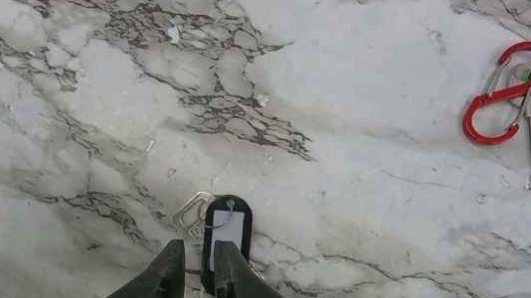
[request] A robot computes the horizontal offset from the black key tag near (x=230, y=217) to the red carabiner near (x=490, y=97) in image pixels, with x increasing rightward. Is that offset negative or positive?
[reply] positive
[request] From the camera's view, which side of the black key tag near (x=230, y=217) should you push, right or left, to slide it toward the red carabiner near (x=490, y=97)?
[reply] left
